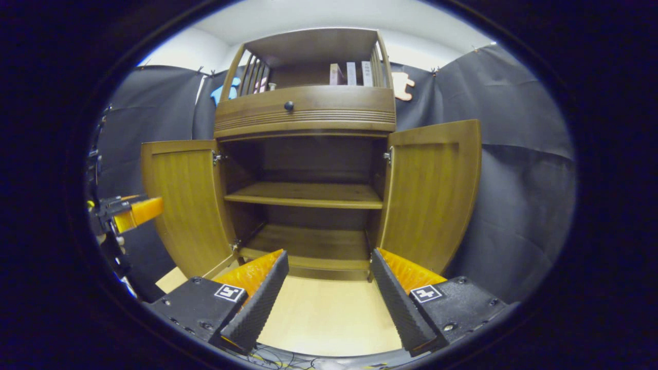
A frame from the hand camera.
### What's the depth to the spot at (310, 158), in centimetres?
Its depth is about 78.9 centimetres.

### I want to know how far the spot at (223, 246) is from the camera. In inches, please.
Close to 20.3 inches.

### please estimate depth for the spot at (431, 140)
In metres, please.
Depth: 0.246 metres.

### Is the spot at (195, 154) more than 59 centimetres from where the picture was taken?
no

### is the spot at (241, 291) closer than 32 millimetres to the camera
no

